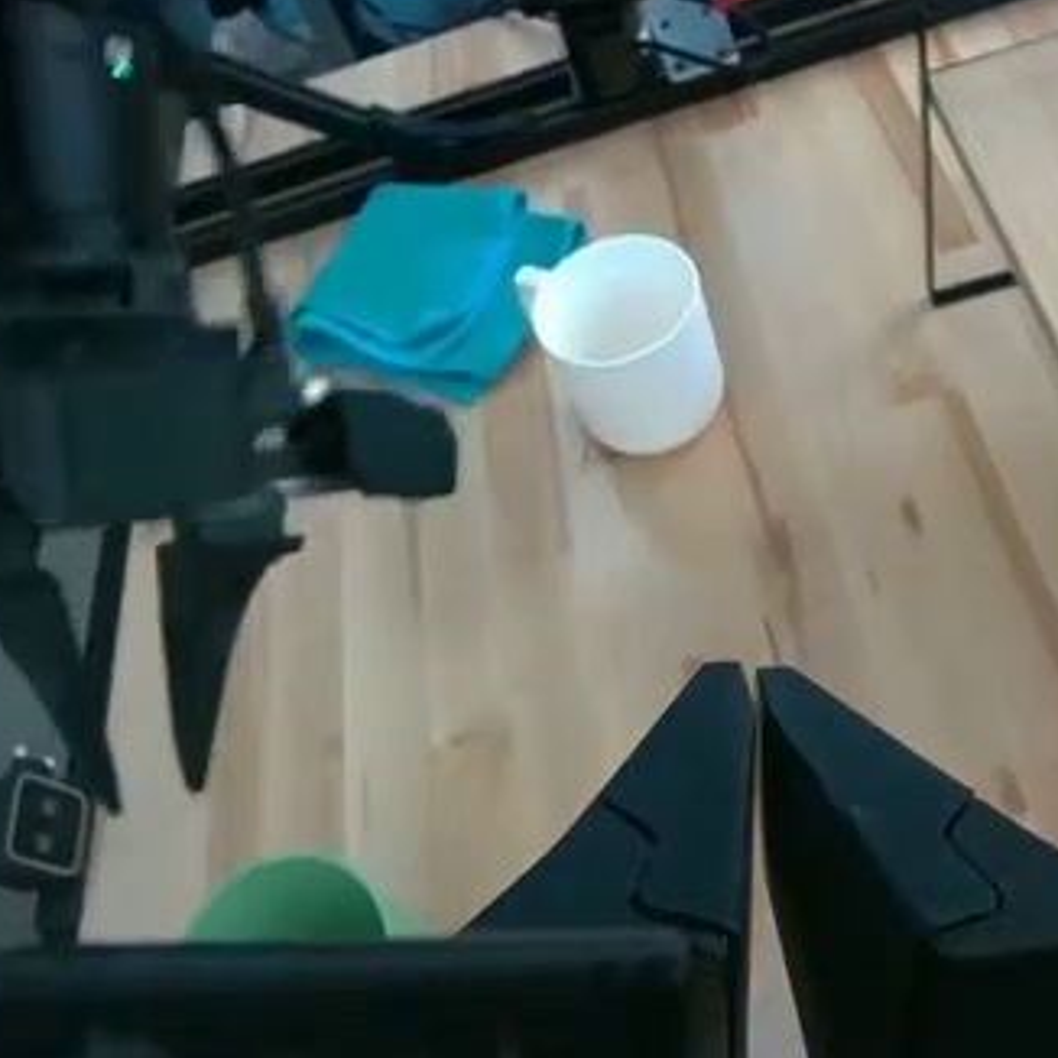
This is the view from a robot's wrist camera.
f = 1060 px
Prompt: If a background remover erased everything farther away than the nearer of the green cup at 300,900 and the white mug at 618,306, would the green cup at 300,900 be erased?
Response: no

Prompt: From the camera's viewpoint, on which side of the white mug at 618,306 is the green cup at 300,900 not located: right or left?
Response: right

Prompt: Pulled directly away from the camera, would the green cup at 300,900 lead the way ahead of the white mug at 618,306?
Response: no

